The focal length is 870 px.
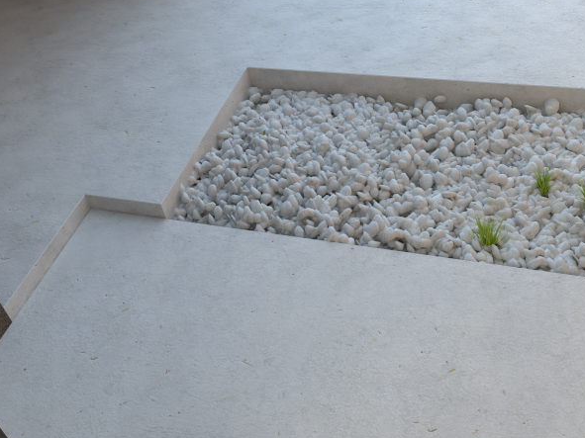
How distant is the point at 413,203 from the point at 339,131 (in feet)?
1.45

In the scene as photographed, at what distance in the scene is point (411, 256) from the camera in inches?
93.6

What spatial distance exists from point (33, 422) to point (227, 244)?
729 millimetres

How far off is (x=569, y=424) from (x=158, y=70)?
6.28ft

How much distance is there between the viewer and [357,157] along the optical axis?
106 inches

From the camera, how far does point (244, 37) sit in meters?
3.21

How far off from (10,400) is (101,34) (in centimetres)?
166

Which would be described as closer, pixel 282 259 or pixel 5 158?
pixel 282 259

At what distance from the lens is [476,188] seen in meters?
2.55

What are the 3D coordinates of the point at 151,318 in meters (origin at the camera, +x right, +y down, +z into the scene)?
(-0.38, 0.27, 2.38)

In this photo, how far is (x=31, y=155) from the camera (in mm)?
2916

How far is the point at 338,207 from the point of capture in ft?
8.68

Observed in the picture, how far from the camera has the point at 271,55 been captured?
309 cm

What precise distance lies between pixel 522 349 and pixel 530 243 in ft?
1.30

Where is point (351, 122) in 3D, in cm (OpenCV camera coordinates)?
(19, -32, 287)

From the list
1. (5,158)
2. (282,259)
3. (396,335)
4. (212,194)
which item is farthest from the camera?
(5,158)

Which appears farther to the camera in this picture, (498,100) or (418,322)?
(498,100)

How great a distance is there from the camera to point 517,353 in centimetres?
210

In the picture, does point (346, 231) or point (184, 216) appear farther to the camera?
point (184, 216)

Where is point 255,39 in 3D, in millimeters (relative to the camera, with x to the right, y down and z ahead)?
(-133, -653, 3193)

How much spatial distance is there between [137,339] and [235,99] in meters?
1.03

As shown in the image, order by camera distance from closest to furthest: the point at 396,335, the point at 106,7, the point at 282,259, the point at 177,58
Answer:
1. the point at 396,335
2. the point at 282,259
3. the point at 177,58
4. the point at 106,7

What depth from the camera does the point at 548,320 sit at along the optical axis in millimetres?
2150
